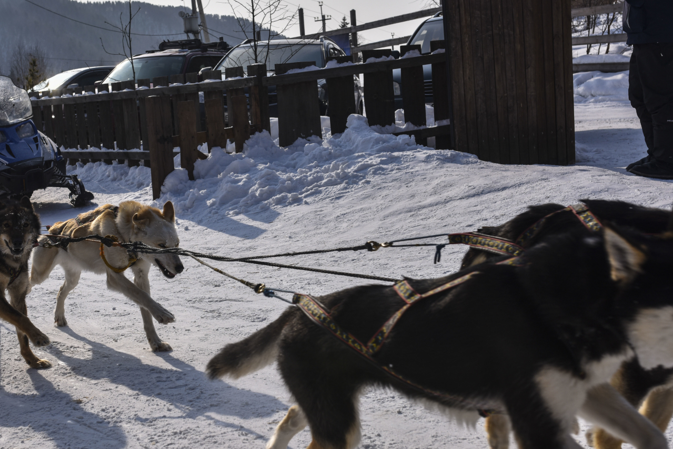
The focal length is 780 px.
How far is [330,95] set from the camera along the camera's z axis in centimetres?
1079

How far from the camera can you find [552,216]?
357 cm

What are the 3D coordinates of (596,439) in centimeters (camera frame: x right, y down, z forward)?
(105, 88, 330)

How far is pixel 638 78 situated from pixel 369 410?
511cm

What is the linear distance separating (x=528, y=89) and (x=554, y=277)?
26.0 feet

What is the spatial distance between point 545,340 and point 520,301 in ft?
0.48

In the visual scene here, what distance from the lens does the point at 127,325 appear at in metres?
6.18

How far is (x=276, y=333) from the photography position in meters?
3.26

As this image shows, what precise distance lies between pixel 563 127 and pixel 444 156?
1734 mm

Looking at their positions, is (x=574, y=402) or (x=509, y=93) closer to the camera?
(x=574, y=402)

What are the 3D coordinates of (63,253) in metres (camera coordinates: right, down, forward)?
(-2.21, 0.24, 6.15)

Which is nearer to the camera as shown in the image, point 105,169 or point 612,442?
point 612,442

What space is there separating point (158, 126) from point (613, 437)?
8.53m

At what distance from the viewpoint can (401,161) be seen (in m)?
9.51

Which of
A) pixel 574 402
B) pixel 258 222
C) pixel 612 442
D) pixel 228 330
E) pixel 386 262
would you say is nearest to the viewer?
pixel 574 402

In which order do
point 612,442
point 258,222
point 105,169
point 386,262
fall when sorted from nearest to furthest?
point 612,442, point 386,262, point 258,222, point 105,169

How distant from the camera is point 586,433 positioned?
3796 mm

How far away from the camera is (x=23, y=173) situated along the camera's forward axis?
10.3 meters

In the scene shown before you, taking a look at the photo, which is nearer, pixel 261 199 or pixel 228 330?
pixel 228 330

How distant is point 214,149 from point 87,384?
6368 mm

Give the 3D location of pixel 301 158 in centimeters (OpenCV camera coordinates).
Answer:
(-47, -87, 1035)

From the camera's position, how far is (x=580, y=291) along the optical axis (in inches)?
99.9

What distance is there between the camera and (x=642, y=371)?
3060 mm
